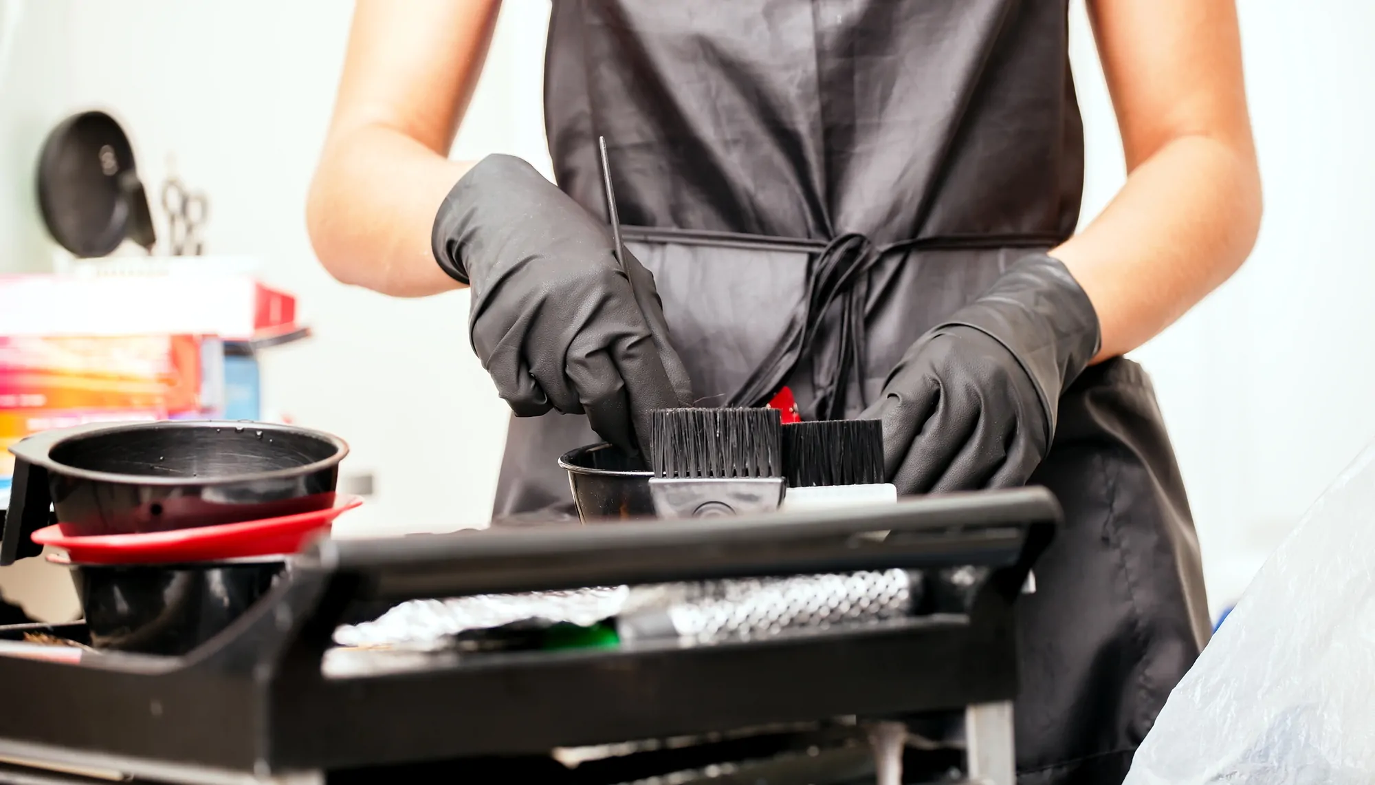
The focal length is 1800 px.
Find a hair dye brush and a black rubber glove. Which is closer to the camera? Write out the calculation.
Hair dye brush: at (715, 461), depth ≈ 85.1 cm
Black rubber glove: at (555, 302), depth ≈ 100.7 cm
Comparison: 85.1 < 100.7
Closer to the camera: hair dye brush
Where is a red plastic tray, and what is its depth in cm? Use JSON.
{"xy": [198, 540], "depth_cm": 73.6}
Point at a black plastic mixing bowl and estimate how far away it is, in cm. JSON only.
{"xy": [170, 602], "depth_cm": 72.9}
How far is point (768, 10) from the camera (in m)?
1.306
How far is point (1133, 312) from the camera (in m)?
1.199
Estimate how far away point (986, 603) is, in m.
0.722
